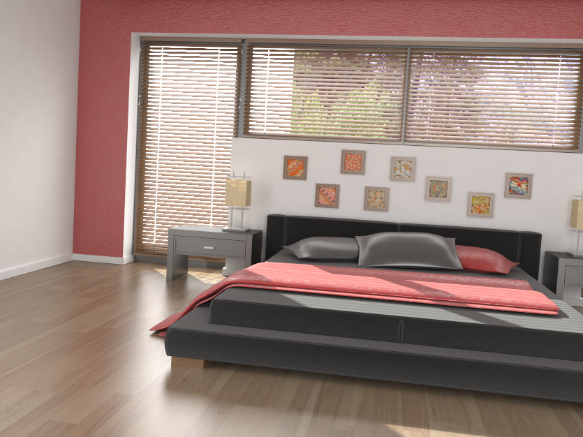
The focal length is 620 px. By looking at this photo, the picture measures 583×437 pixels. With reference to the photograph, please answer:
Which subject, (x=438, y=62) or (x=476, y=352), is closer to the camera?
(x=476, y=352)

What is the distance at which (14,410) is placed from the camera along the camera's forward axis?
2337 millimetres

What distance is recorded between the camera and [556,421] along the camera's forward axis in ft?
8.44

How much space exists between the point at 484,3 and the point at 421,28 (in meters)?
0.53

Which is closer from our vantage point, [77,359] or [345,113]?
[77,359]

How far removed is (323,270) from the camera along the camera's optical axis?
390 cm

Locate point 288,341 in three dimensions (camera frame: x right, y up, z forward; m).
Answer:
(-0.01, -0.56, 2.84)

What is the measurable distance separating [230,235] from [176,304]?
88cm

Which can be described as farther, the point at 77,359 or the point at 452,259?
the point at 452,259

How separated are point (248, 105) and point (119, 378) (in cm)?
333

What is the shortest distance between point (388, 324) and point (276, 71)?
3.19m

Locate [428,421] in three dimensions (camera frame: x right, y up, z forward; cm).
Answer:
(54, -80, 248)

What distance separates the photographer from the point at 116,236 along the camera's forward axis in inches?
223

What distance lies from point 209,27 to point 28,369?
3532mm

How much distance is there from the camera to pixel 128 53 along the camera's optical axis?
18.1 ft

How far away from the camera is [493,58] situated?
5200mm

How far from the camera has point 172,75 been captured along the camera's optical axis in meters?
5.65

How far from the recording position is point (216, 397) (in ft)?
8.50

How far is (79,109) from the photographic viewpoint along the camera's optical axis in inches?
221

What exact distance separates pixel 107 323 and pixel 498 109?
3585 mm

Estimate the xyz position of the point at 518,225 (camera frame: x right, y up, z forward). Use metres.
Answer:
(1.81, -0.06, 5.00)

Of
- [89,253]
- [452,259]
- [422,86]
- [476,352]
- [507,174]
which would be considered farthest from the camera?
[89,253]

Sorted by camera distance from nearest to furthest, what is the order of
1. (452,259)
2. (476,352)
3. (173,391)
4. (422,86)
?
(173,391)
(476,352)
(452,259)
(422,86)
